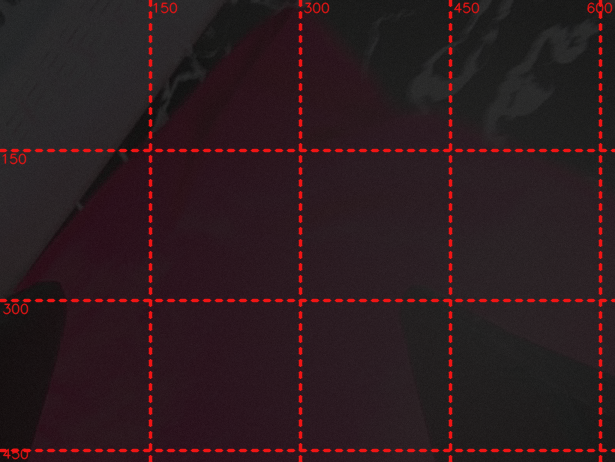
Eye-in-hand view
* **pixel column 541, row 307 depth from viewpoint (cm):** 30.9
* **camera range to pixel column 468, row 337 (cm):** 11.5
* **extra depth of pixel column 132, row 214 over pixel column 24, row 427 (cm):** 10.9
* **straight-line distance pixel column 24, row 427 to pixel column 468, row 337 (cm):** 9.2
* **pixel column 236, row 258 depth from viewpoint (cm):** 24.8
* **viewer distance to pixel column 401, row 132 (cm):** 26.1
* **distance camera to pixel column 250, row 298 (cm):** 25.5
